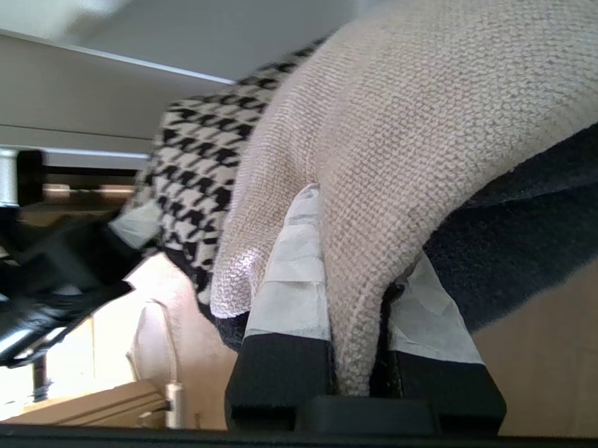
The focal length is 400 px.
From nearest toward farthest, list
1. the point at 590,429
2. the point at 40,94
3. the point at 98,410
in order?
the point at 40,94, the point at 590,429, the point at 98,410

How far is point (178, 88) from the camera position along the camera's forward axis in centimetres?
50.9

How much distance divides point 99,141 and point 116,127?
0.027 metres

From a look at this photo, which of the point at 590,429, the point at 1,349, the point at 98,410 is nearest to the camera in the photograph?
the point at 1,349

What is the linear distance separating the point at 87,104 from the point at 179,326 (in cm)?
113.2

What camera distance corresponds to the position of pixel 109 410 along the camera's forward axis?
1.417 metres

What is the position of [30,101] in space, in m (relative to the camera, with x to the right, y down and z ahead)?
(-0.275, -0.126, 0.414)

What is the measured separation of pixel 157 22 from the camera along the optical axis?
1.515ft

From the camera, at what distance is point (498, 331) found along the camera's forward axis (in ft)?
1.950

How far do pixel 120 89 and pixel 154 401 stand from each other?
56.82 inches

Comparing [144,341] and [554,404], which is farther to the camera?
[144,341]

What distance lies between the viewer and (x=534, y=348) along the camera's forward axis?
0.556 meters

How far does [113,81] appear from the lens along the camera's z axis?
0.461 metres

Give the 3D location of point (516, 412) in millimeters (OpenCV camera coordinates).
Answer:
(320, 277, 581)

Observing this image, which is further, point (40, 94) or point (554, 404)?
point (554, 404)

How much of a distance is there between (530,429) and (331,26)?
68.4 centimetres

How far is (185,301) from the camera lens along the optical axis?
140.0 centimetres

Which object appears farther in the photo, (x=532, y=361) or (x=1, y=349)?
(x=532, y=361)

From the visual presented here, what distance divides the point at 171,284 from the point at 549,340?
4.069 ft

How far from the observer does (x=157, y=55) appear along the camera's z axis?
468 mm

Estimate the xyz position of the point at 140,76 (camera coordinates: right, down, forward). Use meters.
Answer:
(-0.187, -0.175, 0.478)

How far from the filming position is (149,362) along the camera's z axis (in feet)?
5.522

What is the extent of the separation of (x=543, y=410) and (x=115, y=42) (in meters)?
0.716
